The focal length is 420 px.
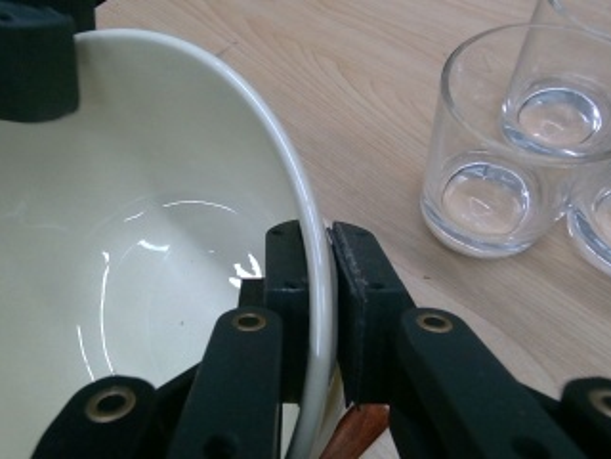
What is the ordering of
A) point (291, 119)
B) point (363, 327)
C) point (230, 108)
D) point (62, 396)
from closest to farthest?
1. point (363, 327)
2. point (230, 108)
3. point (62, 396)
4. point (291, 119)

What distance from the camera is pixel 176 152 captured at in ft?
0.507

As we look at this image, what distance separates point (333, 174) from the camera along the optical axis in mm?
252

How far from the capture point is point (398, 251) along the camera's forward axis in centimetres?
22.3

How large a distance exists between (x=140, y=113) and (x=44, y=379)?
115mm

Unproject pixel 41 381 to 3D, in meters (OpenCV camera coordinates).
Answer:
(-0.108, 0.062, 0.161)

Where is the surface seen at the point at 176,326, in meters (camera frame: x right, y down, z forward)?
(-0.055, 0.041, 0.172)

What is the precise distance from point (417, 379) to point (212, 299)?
12.3 centimetres

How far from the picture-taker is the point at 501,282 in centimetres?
21.1

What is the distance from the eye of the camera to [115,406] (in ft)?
0.181

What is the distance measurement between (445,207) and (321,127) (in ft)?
0.343

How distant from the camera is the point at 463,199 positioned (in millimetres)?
187

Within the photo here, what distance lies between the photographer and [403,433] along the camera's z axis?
0.070 meters

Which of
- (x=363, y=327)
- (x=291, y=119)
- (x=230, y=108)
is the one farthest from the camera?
(x=291, y=119)

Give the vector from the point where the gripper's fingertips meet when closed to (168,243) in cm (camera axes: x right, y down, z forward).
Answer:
(-6.0, 0.0, 6.2)

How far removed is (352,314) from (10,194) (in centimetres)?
14.9

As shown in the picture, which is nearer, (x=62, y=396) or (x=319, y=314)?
(x=319, y=314)

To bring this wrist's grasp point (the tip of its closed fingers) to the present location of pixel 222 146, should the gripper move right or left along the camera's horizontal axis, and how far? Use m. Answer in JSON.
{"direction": "left", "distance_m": 0.030}

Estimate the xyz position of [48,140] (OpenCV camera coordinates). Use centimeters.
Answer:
(-9.9, -3.4, 15.3)

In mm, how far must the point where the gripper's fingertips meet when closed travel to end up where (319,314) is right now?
36

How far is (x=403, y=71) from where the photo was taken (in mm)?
289

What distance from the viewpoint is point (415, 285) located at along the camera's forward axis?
213 millimetres

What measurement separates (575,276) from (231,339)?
203mm

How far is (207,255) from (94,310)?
5.4 centimetres

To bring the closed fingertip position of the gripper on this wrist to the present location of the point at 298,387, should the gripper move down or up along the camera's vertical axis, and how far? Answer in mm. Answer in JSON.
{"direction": "down", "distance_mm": 23}

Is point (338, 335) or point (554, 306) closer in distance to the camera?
point (338, 335)
